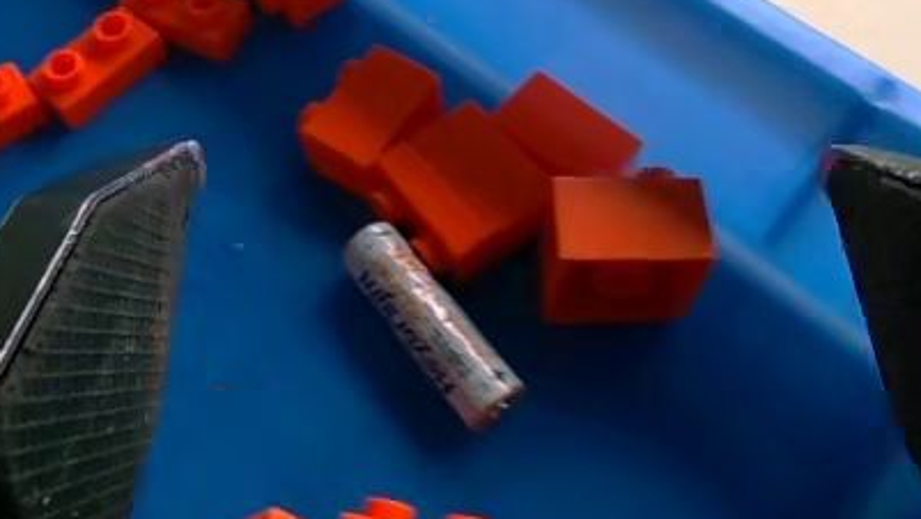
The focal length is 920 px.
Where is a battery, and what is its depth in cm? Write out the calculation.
Pixel: (435, 329)
Edge pixels: (356, 234), (501, 412)
Apparent size = √((501 - 356)² + (412 - 234)²) = 230 px
True size ≈ 4.5 cm
Depth = focal length × true size / apparent size = 920 × 4.5 / 230 = 18.0 cm
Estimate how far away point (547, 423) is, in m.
0.18
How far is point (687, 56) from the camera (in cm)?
17.7
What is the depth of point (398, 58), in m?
0.21
